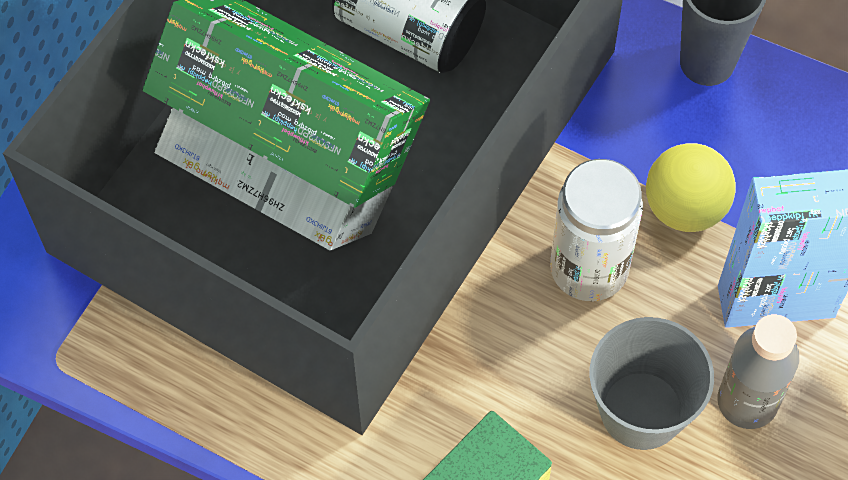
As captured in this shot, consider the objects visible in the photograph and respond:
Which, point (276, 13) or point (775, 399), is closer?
point (775, 399)

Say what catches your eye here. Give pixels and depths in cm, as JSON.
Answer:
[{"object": "box", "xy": [286, 96], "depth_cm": 139.0}, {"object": "ball", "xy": [690, 187], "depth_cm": 147.9}]

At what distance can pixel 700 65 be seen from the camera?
5.137 ft

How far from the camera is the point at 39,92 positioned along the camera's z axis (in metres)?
1.82

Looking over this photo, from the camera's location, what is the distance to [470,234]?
145.8 cm

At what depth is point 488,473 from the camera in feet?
4.62

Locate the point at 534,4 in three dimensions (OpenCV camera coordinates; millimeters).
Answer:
(93, -198, 1605)

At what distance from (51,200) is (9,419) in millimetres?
745

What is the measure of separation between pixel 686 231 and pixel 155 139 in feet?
1.45

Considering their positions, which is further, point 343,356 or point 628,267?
point 628,267

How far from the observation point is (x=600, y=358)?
142.3 cm

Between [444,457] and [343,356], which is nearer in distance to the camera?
[343,356]

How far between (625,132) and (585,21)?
0.15 m

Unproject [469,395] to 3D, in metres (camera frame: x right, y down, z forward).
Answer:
(0.035, 0.121, 1.478)

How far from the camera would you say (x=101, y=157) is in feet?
4.99

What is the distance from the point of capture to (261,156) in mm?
1410

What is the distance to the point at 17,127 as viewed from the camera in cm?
180.8

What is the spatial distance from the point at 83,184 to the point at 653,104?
47.3 centimetres
